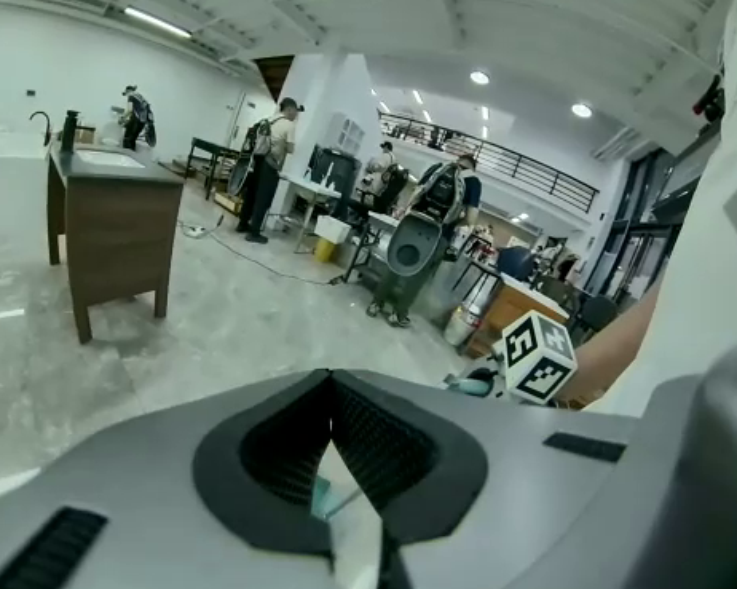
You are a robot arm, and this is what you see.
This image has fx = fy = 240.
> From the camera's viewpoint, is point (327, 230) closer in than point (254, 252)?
Nope
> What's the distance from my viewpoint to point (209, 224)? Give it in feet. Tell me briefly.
The camera is 7.3 ft from point (209, 224).
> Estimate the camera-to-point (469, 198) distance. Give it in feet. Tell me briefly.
It's roughly 5.5 ft from the lens.
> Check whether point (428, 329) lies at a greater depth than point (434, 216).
Yep
